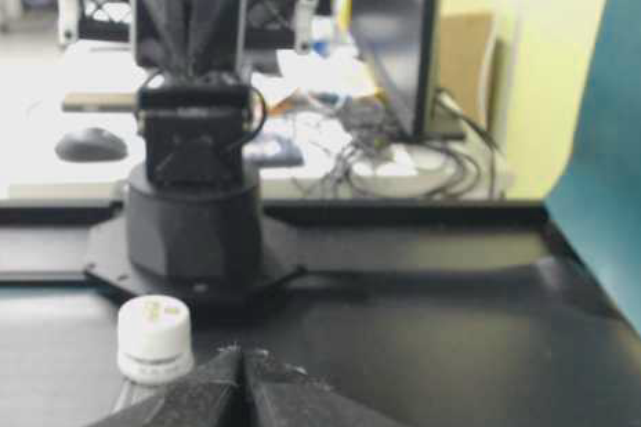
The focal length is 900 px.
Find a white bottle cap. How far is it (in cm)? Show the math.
Location: (154, 357)
Edge pixels: (155, 296), (155, 384)
Size in the image = 384 - 296 = 88 px
Physical size ≈ 3.7 cm
Distance = focal length · physical size / size in the image = 900 · 3.7 / 88 = 37.8 cm
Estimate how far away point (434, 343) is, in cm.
66.4
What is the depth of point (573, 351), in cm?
64.9
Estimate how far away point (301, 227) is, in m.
0.863
